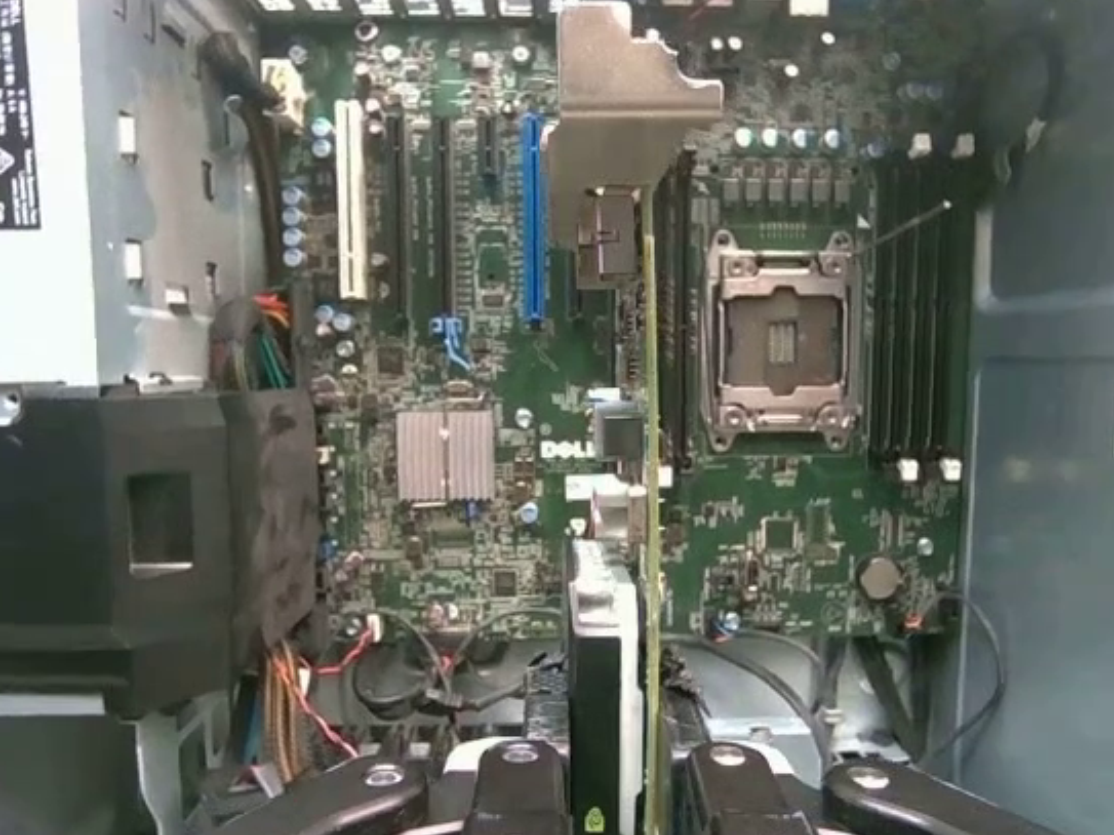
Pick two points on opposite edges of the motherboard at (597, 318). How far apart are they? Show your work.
Real span ≈ 30.5 cm
Edges: (313, 330), (967, 304)
Apparent span = √((967 - 313)² + (330 - 304)²) = 655 px
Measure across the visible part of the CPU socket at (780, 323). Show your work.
Real span ≈ 8.4 cm
Edges: (780, 251), (780, 431)
Apparent span = 431 - 251 = 180 px
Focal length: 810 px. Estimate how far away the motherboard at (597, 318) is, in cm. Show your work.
Depth = focal length · real span / apparent span = 810 · 30.5 / 655 = 37.7 cm
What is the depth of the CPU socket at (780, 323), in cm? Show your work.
Depth = focal length · real span / apparent span = 810 · 8.4 / 180 = 37.8 cm
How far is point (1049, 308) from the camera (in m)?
0.325
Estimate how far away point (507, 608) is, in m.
0.389
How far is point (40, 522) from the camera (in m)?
0.231
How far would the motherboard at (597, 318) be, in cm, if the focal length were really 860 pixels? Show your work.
Depth = focal length · real span / apparent span = 860 · 30.5 / 655 = 40.0 cm
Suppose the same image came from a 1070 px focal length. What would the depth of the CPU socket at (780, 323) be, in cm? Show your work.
Depth = focal length · real span / apparent span = 1070 · 8.4 / 180 = 49.9 cm
